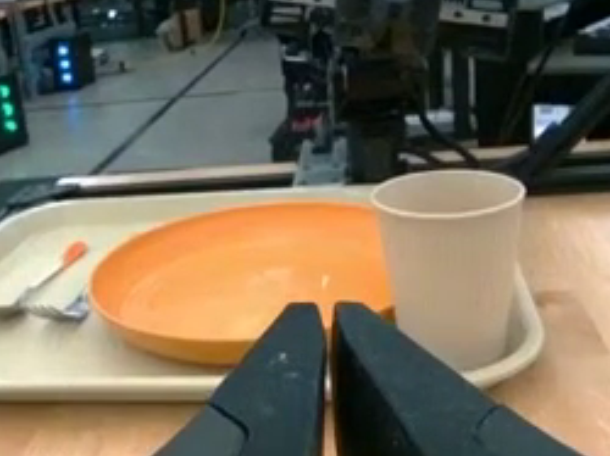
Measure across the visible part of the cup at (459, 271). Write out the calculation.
Real size ~ 6.8 cm
Endpoints: (389, 271), (513, 271)
Size in the image = 513 - 389 = 124 px
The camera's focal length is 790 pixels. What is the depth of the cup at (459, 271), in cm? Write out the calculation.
Distance = focal length * real size / size in the image = 790 * 6.8 / 124 = 43.3 cm
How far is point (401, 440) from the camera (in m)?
0.072
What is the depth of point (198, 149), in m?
4.005
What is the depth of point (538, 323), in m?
0.457
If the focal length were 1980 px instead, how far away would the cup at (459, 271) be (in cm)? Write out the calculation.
Distance = focal length * real size / size in the image = 1980 * 6.8 / 124 = 108.6 cm
